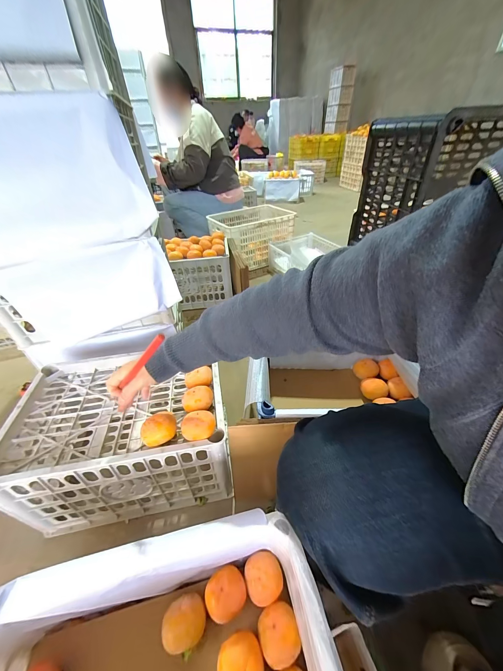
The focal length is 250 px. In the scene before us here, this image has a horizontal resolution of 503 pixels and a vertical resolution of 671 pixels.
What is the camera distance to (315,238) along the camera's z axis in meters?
1.60

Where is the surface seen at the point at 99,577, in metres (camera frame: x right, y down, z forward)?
(-0.186, 0.296, 0.301)

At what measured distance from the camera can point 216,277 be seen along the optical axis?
122.2cm

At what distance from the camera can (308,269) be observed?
27.4cm

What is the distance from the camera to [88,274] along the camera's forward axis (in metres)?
0.61

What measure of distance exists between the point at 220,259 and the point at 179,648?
1.10 metres

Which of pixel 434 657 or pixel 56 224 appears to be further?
pixel 56 224

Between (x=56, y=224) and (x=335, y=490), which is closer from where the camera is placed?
(x=335, y=490)

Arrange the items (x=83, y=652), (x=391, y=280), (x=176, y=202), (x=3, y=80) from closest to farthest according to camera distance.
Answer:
(x=391, y=280) < (x=83, y=652) < (x=3, y=80) < (x=176, y=202)

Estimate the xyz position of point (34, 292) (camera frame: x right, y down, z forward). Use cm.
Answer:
(-52.8, -10.6, 60.2)

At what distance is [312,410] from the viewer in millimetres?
463

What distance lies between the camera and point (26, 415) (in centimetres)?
51.9

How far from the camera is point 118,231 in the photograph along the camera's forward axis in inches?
22.23

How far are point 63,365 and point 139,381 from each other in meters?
0.38

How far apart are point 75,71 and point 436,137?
0.64 metres

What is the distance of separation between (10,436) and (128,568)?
0.37m

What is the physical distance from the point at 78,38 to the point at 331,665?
2.953 feet

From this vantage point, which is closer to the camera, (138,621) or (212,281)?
(138,621)

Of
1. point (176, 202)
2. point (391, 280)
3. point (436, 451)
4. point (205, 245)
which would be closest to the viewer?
point (391, 280)

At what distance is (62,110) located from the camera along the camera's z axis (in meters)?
0.41

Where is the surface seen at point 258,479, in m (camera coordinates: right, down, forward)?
(0.014, 0.310, 0.534)

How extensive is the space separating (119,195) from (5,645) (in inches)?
28.44

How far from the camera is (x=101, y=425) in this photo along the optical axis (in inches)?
19.78
